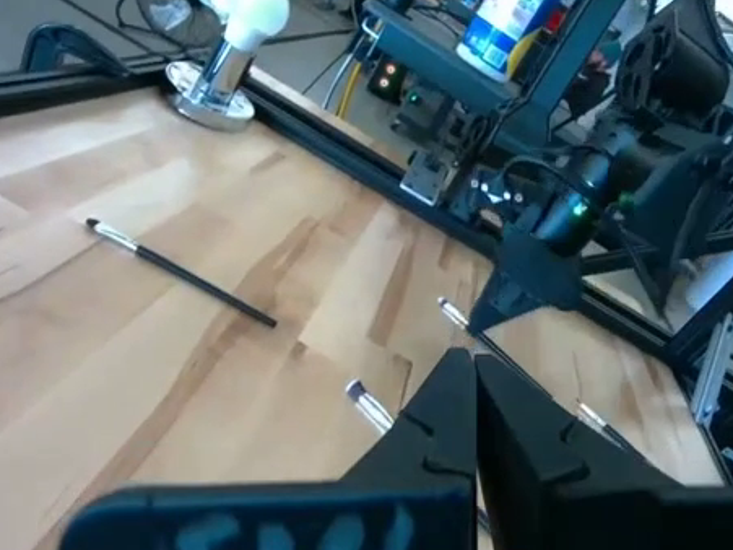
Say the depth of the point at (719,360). 607 millimetres
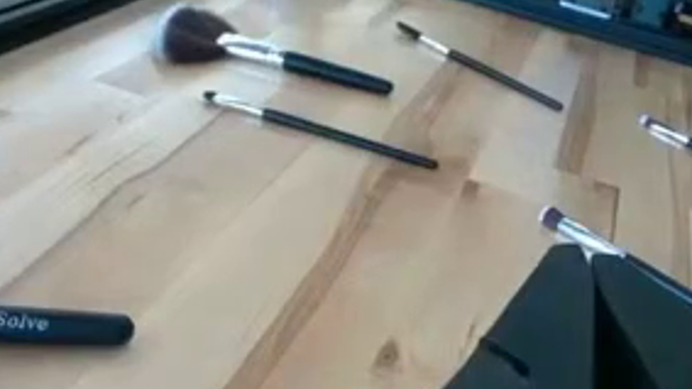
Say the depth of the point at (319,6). 465 millimetres
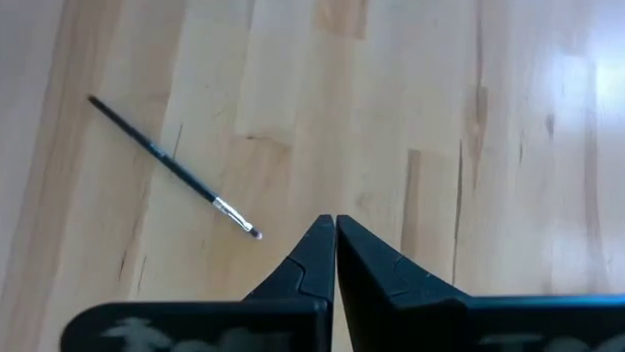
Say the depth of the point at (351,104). 250 millimetres
